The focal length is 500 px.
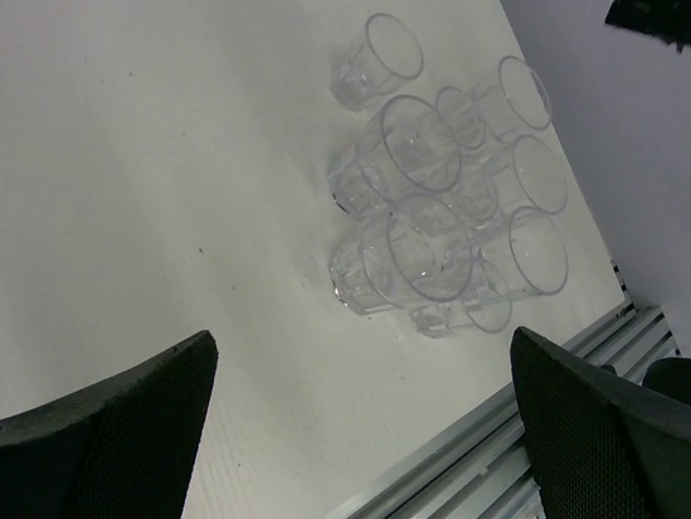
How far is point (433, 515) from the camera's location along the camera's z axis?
1.289 feet

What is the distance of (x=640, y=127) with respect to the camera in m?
0.680

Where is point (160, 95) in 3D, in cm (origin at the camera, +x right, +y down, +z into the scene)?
(-13.6, -12.0, 37.0)

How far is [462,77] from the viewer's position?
1.968 feet

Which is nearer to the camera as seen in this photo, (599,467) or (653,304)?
(599,467)

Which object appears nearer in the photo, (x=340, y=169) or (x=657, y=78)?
(x=340, y=169)

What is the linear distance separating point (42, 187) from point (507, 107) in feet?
1.394

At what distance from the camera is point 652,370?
45.3 centimetres

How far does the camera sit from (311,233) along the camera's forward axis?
40.7cm

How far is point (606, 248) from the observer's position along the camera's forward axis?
68.4cm

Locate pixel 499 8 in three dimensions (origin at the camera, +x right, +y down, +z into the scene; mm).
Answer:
(219, -358, 703)

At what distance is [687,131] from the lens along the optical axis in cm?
63.8

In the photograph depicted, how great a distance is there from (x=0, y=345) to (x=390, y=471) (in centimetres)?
27.7

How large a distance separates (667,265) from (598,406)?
0.738 m

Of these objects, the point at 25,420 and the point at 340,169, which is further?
the point at 340,169

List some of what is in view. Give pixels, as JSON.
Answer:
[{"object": "cups", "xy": [418, 145]}]

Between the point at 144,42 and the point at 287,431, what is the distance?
0.997ft

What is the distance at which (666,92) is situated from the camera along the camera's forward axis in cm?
64.7
